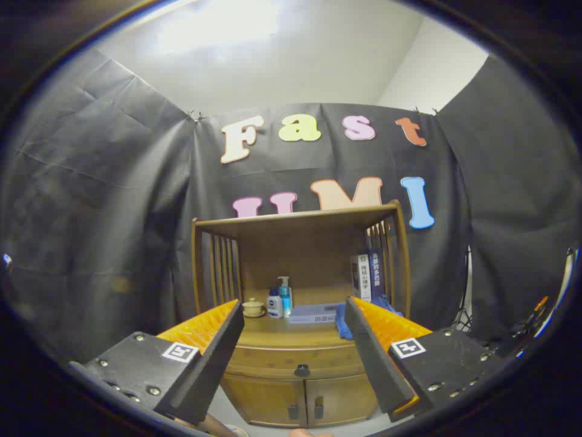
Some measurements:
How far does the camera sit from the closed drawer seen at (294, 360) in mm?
365 millimeters
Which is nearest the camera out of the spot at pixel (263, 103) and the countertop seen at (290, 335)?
The countertop seen at (290, 335)
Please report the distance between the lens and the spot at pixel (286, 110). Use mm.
1183 millimeters
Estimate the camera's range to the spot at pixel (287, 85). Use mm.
1326 millimeters
